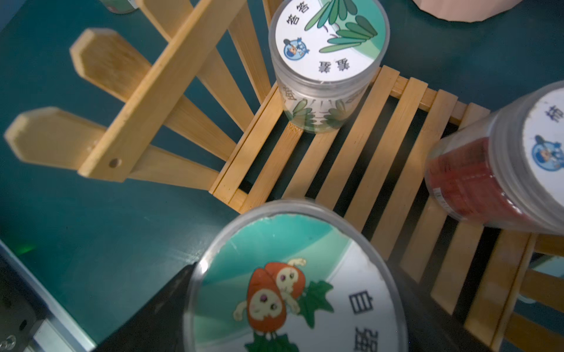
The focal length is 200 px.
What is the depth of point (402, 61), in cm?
24.3
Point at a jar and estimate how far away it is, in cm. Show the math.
Location: (327, 37)
Opposite edges: (273, 66), (378, 66)
Size in the image = 378 − 273 = 105 px
Real size ≈ 7.2 cm
Depth = focal length × real size ÷ size in the image = 200 × 7.2 ÷ 105 = 13.7 cm
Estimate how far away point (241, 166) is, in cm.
21.2
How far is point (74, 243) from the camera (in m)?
0.235
